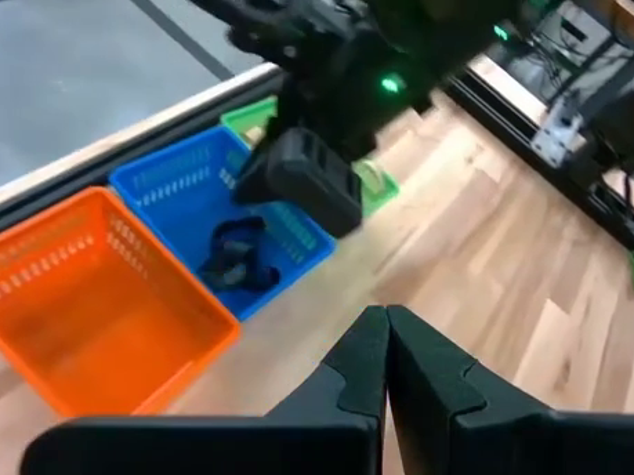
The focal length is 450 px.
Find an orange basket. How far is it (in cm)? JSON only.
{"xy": [104, 322], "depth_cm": 33.5}
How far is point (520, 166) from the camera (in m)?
0.663
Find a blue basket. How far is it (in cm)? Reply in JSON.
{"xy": [174, 184], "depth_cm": 39.7}
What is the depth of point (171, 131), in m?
0.426
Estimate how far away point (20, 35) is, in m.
1.477
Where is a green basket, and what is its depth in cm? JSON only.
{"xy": [249, 116], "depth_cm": 43.0}
